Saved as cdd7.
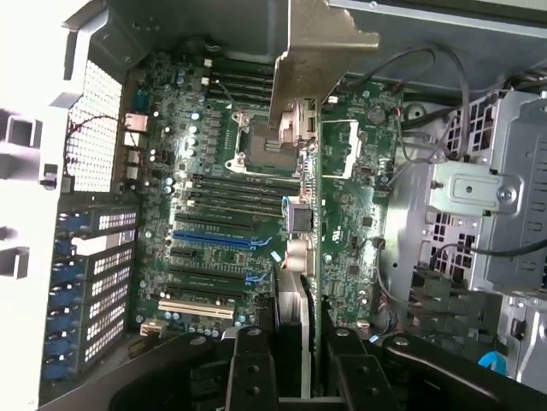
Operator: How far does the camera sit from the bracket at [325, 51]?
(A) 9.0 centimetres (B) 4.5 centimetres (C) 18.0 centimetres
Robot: (A) 9.0 centimetres
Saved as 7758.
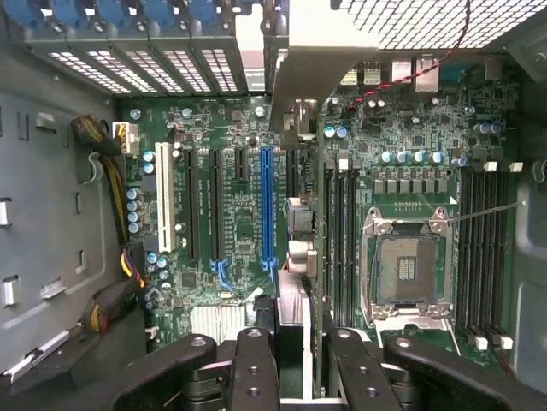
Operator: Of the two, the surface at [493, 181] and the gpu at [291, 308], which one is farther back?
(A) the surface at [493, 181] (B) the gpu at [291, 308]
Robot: (A) the surface at [493, 181]
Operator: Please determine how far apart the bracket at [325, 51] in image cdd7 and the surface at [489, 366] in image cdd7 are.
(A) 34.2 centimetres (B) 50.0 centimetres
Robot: (A) 34.2 centimetres
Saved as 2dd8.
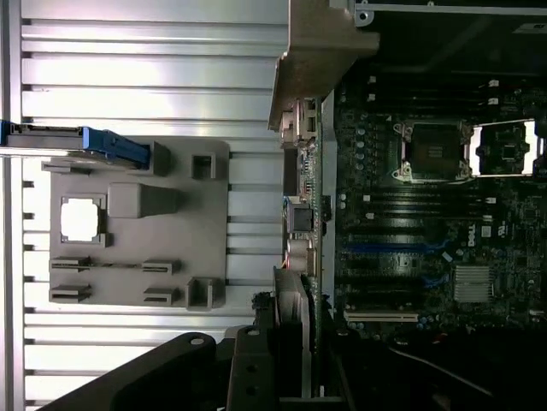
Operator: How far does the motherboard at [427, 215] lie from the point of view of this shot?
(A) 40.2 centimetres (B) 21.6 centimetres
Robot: (A) 40.2 centimetres
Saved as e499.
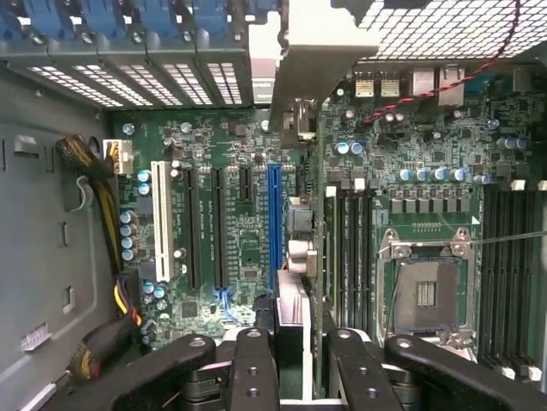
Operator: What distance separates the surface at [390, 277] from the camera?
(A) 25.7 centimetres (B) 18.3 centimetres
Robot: (A) 25.7 centimetres
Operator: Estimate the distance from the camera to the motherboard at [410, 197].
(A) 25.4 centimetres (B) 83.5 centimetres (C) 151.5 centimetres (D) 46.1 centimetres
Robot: (A) 25.4 centimetres
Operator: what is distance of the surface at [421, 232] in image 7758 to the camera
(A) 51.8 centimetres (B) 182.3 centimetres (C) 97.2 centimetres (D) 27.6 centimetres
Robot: (D) 27.6 centimetres
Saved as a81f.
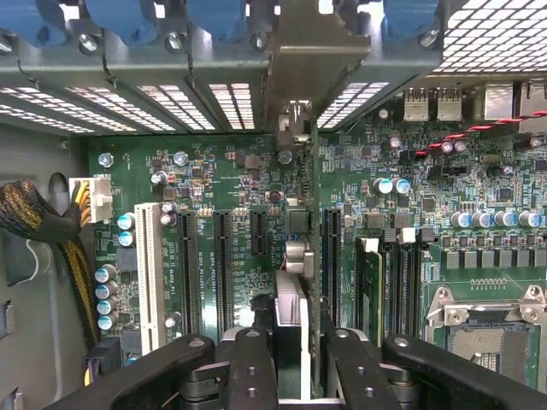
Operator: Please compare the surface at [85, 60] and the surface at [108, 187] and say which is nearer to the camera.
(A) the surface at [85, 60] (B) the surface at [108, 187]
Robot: (A) the surface at [85, 60]
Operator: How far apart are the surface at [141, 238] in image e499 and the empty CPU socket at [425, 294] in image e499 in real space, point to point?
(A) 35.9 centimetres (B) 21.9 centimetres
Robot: (B) 21.9 centimetres
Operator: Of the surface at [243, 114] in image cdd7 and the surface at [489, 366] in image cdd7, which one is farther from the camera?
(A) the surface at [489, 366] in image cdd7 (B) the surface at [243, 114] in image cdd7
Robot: (B) the surface at [243, 114] in image cdd7
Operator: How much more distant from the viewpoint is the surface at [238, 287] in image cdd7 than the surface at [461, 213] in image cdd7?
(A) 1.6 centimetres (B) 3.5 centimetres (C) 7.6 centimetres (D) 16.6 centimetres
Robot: (C) 7.6 centimetres
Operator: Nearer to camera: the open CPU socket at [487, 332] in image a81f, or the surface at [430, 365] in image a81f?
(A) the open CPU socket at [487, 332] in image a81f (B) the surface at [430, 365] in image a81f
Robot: (B) the surface at [430, 365] in image a81f
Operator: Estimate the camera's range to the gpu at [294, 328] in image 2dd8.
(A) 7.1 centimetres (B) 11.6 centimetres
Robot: (B) 11.6 centimetres
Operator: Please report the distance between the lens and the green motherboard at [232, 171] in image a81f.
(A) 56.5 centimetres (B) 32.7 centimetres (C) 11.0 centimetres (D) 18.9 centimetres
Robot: (D) 18.9 centimetres
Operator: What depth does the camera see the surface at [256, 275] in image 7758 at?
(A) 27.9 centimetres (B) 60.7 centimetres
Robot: (A) 27.9 centimetres
